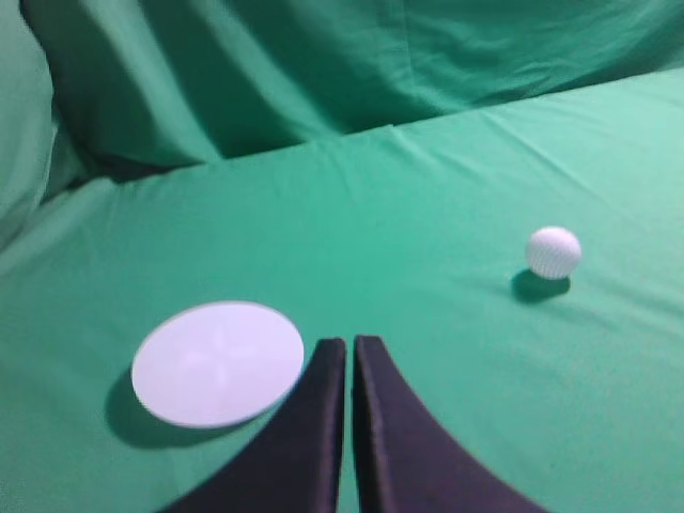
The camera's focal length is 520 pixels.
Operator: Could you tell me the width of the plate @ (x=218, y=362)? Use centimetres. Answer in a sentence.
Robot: The real width of the plate @ (x=218, y=362) is roughly 11.7 cm.
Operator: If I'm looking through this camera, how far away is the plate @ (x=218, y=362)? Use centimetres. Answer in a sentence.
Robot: In camera coordinates, the plate @ (x=218, y=362) has a depth of 37.3 cm.
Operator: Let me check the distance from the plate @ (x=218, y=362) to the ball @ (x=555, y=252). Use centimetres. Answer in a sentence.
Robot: The distance separating the plate @ (x=218, y=362) and the ball @ (x=555, y=252) is roughly 25.9 cm.
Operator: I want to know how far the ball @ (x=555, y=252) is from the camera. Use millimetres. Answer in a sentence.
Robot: In camera coordinates, the ball @ (x=555, y=252) has a depth of 393 mm.
